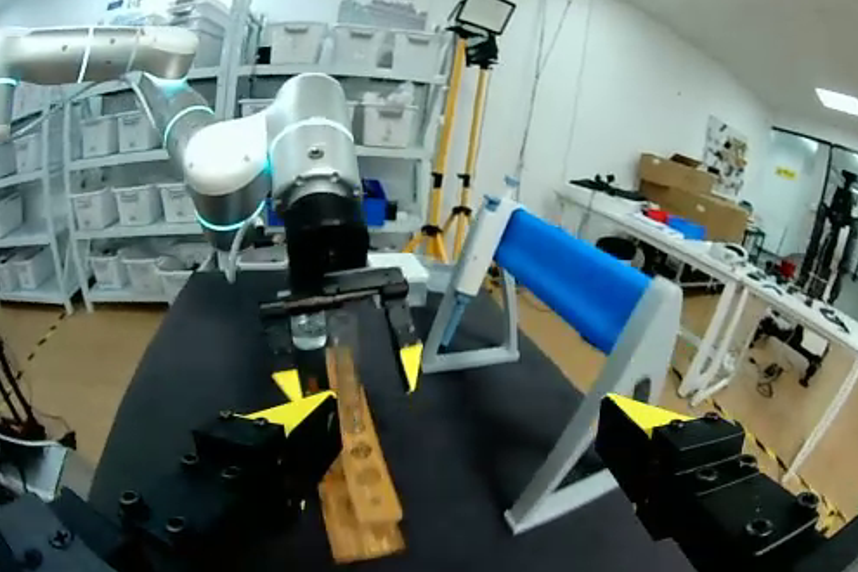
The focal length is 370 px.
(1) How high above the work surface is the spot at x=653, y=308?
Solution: 253 millimeters
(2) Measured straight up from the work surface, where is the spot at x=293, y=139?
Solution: 328 millimeters
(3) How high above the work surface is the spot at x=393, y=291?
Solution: 207 millimeters
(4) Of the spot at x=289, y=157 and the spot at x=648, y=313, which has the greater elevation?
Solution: the spot at x=289, y=157
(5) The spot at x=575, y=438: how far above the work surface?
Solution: 136 millimeters
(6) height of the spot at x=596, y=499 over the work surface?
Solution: 0 millimeters
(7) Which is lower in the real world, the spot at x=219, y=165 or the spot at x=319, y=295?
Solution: the spot at x=319, y=295
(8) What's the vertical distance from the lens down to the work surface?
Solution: 355 millimeters
